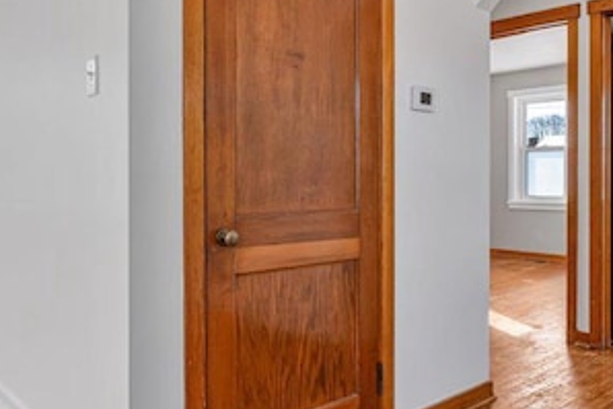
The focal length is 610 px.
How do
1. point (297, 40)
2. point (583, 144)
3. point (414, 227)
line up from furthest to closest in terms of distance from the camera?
1. point (583, 144)
2. point (414, 227)
3. point (297, 40)

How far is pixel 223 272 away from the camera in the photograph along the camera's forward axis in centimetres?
191

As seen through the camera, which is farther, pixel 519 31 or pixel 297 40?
pixel 519 31

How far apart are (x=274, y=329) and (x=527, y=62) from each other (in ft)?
20.2

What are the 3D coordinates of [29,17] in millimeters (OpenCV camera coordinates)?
(-1110, -759, 2472)

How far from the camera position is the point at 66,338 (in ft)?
7.22

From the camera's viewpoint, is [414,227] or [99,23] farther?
[414,227]

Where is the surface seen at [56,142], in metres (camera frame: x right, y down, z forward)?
(-0.90, -0.23, 2.23)

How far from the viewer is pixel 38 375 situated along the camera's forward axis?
2.47m

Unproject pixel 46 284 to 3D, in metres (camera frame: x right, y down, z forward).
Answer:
(-0.98, 0.30, 2.36)

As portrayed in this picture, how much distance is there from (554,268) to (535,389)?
435 centimetres

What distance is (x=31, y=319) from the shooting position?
2.51 meters

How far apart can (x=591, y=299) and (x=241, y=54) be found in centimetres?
280

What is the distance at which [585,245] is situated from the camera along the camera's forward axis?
3.67 m

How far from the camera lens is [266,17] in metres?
1.99

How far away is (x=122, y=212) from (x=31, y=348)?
1.16 meters

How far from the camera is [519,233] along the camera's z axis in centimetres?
782

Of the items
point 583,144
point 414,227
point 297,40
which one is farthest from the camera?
point 583,144

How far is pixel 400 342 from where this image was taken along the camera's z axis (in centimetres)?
245

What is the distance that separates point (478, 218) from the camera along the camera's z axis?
2.80 meters

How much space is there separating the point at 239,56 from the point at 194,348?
2.97ft

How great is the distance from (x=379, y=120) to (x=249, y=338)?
96 centimetres

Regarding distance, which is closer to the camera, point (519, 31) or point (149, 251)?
point (149, 251)
